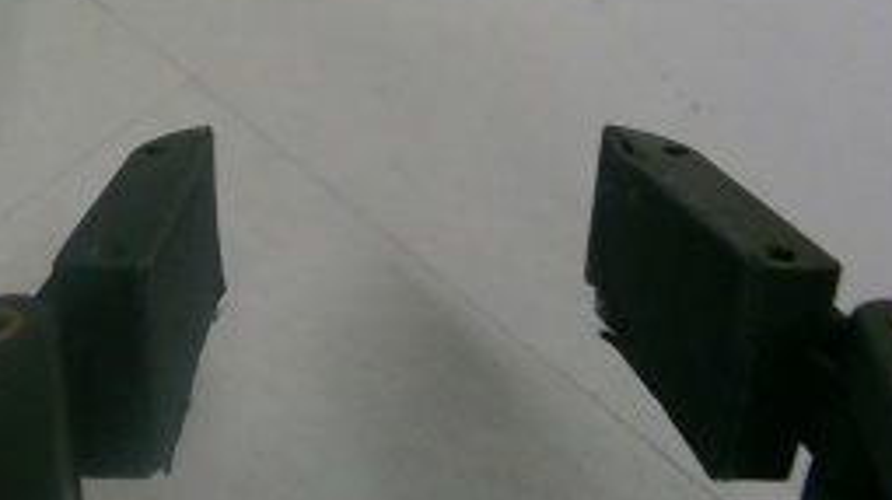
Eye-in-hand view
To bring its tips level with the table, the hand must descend 31 mm.
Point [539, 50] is 0 mm above the table.
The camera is 127 mm above the table.
